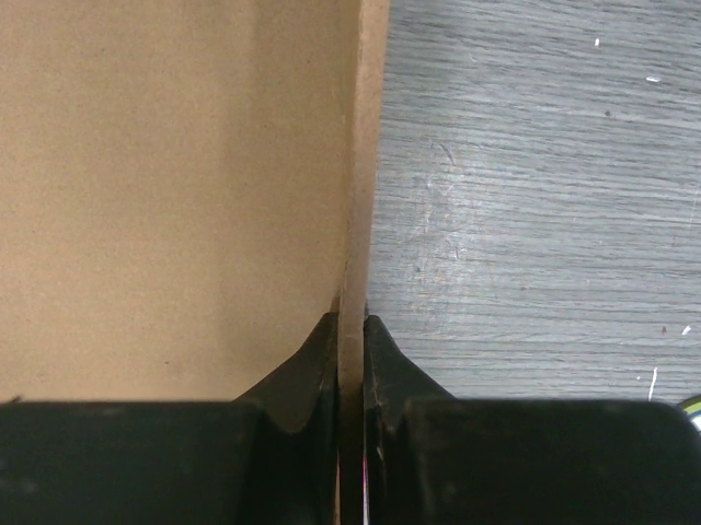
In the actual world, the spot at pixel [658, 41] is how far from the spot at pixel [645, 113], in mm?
~20 millimeters
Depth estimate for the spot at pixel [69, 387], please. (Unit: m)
Somewhere near 0.150 meters.
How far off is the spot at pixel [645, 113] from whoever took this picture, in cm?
About 14.3 centimeters.
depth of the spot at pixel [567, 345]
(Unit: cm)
16.7 centimeters.
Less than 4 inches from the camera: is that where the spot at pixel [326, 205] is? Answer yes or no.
no
